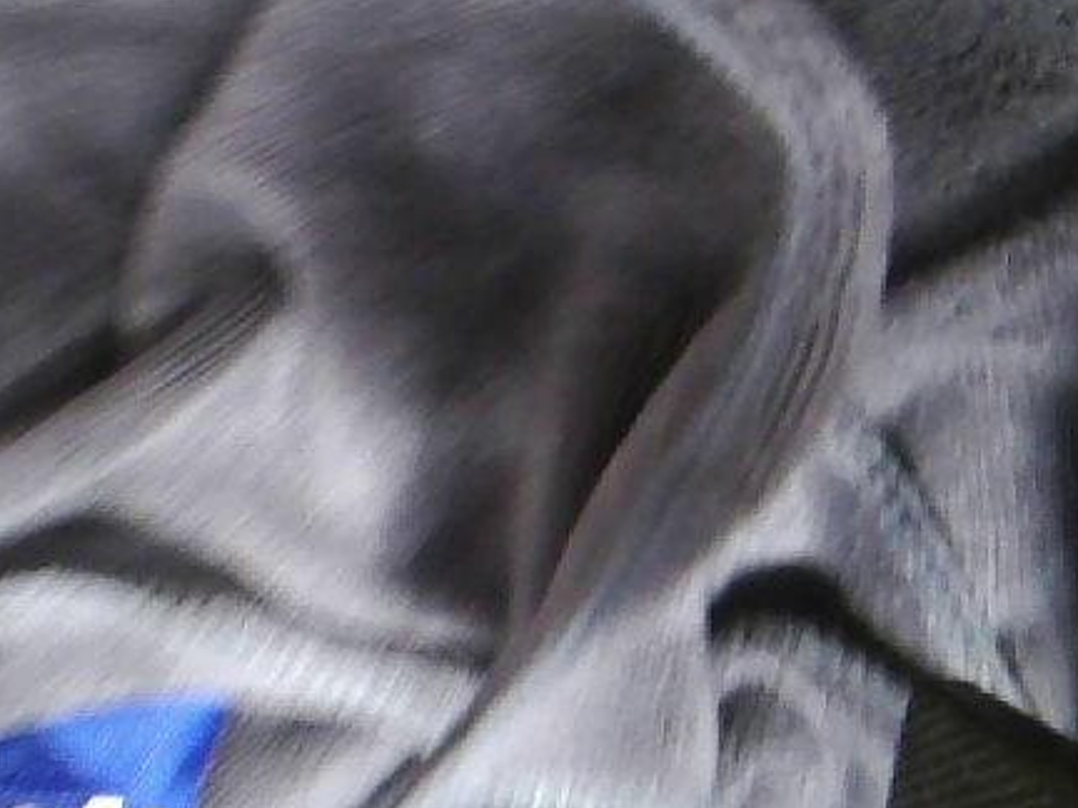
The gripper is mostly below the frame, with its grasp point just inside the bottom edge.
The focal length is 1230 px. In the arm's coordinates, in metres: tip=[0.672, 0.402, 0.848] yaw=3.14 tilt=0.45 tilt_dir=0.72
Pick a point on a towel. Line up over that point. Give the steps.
Towel: at (440, 360)
Going straight down, the gripper lands at: (565, 421)
Error right in the picture ≈ -0.018 m
Error up in the picture ≈ 0.006 m
Picture right, in the arm's axes = (cos(yaw), sin(yaw)) = (cos(3.14), sin(3.14)) = (-1.000, 0.002)
Picture up, in the arm's axes = (-sin(yaw), cos(yaw)) = (-0.002, -1.000)
Move = error right × picture right + error up × picture up = -0.018 × (-1.000, 0.002) + 0.006 × (-0.002, -1.000) = (0.018, -0.006) m
New position = tip + move = (0.672, 0.402) + (0.018, -0.006) = (0.690, 0.396) m
Distance to move = √(0.018² + (-0.006)²) = 0.019 m
Already lined up (within 0.02 m)? 0.019 < 0.02, so yes
